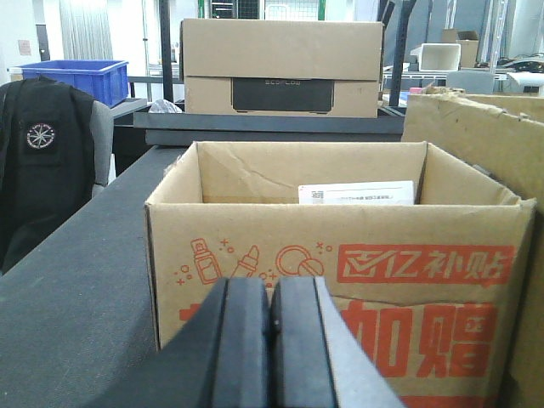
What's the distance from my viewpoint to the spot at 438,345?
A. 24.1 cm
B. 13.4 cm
A.
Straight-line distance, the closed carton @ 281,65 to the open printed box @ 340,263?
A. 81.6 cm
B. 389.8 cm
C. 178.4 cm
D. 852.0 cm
A.
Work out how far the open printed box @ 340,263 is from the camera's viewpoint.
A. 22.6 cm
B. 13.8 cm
A.
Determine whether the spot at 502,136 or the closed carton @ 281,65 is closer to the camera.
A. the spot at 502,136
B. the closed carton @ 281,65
A.
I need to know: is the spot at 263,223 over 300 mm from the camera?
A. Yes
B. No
B.
